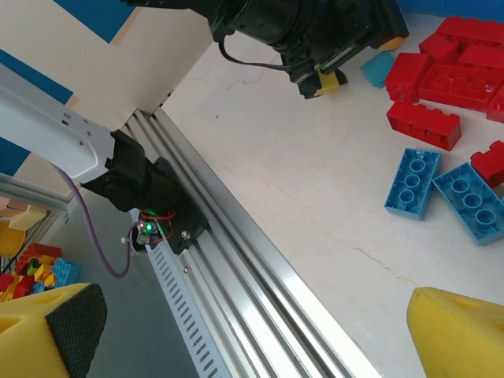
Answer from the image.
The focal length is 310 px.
- To line up sideways with the bright red rectangular plastic brick seen at (462, 87), should the gripper move to the left or to the right?
A. left B. right
- B
- Based on the image, should the gripper go right or left to steer clear of the red lego seen at (438, 129)?
A. right B. left
- B
